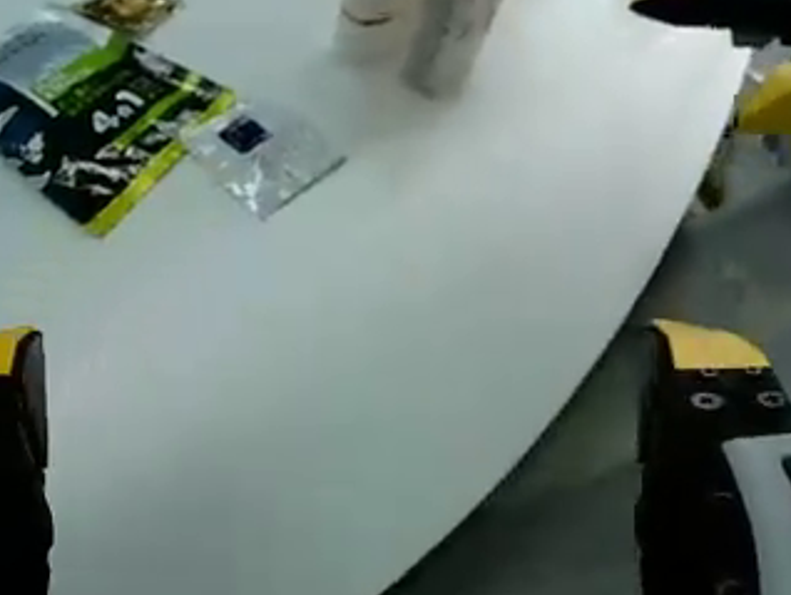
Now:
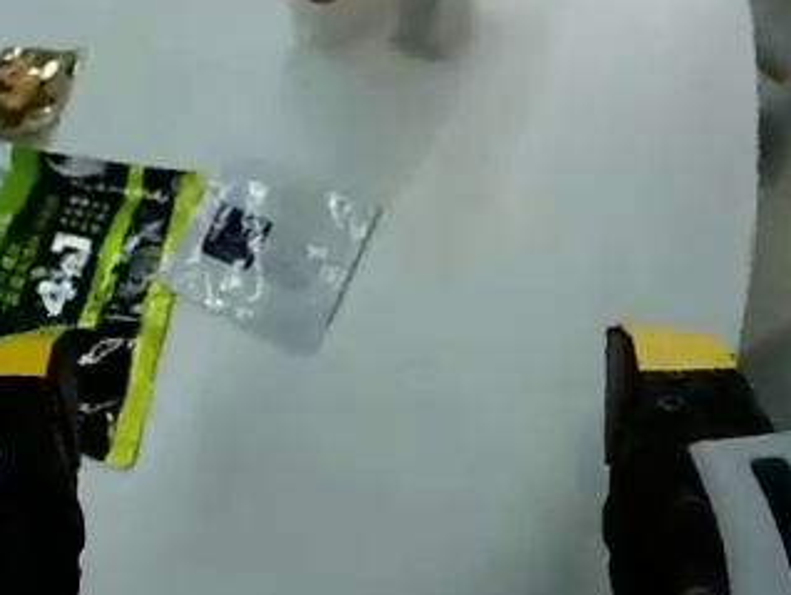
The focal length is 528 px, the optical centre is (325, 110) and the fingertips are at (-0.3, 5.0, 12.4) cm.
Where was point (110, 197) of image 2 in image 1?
[169, 85]
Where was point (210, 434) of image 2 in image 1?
[175, 240]
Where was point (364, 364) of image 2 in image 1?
[298, 240]
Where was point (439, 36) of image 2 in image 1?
[434, 80]
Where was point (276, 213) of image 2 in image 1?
[275, 132]
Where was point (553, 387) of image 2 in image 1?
[427, 311]
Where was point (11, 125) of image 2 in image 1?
[116, 22]
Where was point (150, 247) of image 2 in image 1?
[182, 121]
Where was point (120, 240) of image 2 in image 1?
[163, 110]
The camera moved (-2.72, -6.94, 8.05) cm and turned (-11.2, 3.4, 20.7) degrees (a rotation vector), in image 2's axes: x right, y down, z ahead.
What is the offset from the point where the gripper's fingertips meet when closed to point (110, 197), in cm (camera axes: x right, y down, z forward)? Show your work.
Match in image 1: (169, 85)
Lens distortion: significant, but it mostly cancels in the depth
Without the rotation = (169, 85) rotated by (11.2, -3.4, -20.7) degrees = (114, 46)
Shift in y = 46 − 197 = -151 px
Pixels from centre = 46 − 110 = -64 px
Depth = (focal length × move down − pixels from centre × move ahead) ÷ shift = (528 × (-6.94) − (-64) × 8.05) ÷ (-151) = (-3664.32 − (-515.2)) ÷ (-151) = -3149.12 ÷ (-151) = 20.9 cm
Right of the camera ≈ -9.1 cm
Down from the camera ≈ 3.7 cm
Offset = (right, down, depth) − fingertips = (-9.1, 3.7, 20.9) − (-0.3, 5.0, 12.4) = (-8.8, -1.3, 8.5) cm
Is that point where the fingertips would close? no
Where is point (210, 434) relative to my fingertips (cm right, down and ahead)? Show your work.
Match in image 1: (175, 240)
Lens distortion: too large to triangulate
Depth ≈ 14.6 cm
Right of the camera ≈ -3.8 cm
Down from the camera ≈ 10.6 cm
Offset = (right, down, depth) − fingertips = (-3.8, 10.6, 14.6) − (-0.3, 5.0, 12.4) = (-3.5, 5.6, 2.2) cm
Is that point where the fingertips would close? no
